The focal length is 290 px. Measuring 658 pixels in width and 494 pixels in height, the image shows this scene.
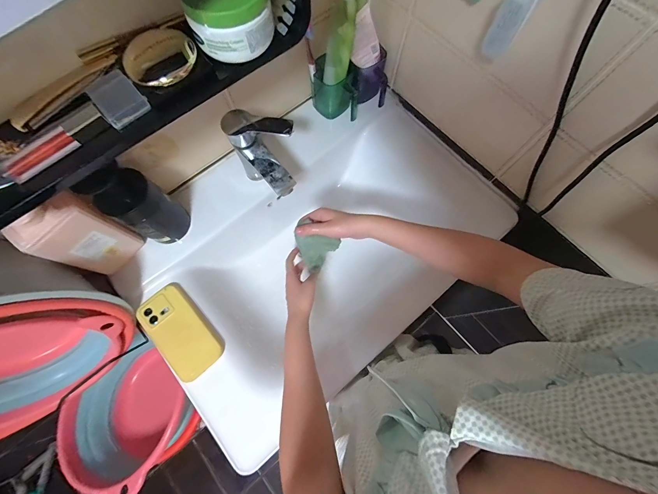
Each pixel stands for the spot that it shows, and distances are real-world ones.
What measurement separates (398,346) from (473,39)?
518 millimetres

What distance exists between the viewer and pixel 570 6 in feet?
1.107

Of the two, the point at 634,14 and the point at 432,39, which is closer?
the point at 634,14

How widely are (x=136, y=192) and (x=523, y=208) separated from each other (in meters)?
0.699

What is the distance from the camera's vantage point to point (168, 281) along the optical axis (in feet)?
1.826

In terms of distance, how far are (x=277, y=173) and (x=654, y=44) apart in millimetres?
479

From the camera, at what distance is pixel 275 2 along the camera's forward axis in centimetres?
34.8

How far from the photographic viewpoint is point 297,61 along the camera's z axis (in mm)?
646

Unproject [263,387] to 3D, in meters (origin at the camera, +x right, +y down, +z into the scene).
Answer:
(-0.120, 0.258, 0.529)

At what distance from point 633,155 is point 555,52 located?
17.1 cm

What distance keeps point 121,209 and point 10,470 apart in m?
1.544

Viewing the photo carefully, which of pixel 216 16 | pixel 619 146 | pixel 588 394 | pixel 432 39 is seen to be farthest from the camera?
pixel 432 39

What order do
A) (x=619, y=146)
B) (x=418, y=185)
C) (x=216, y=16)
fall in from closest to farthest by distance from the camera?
(x=216, y=16) → (x=619, y=146) → (x=418, y=185)

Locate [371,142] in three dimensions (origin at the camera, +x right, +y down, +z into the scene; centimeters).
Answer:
(10.1, -25.0, 68.7)

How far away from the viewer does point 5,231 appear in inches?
14.94

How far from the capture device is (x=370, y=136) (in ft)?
2.238

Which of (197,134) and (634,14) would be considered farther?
(197,134)

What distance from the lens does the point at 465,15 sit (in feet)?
1.431

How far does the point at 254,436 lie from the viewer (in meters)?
0.490

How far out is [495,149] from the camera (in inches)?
21.50

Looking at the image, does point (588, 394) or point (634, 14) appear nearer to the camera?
point (588, 394)

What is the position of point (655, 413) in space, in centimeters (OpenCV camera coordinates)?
(19.4, 9.9, 17.1)

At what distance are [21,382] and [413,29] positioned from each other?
0.981 meters
